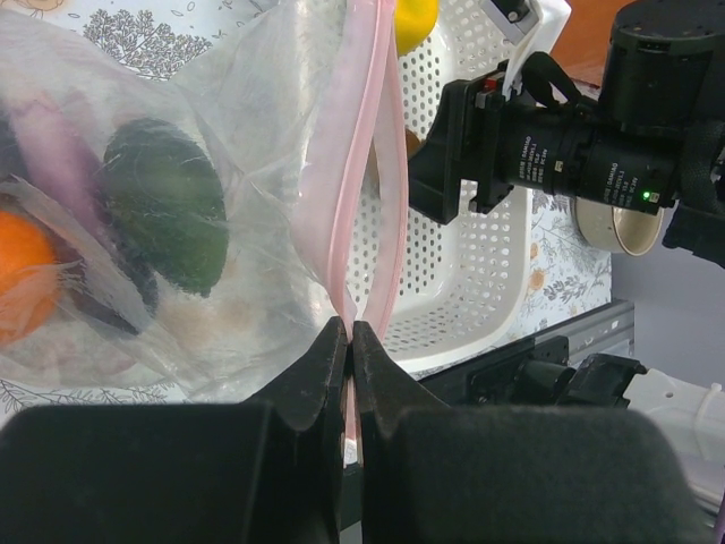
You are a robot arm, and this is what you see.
- Seen from the camera, is the motion left or right when the hand shifts sideways from where the dark-green avocado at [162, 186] is to where the orange ball is?
- Left.
- If the image is given a quarter turn clockwise, would the dark-green avocado end up below or above the orange ball?
- Below.
- A graduated filter darkens the photo progressively toward its top edge. Which of the dark-green avocado or the orange ball gets darkened more?
- The dark-green avocado.
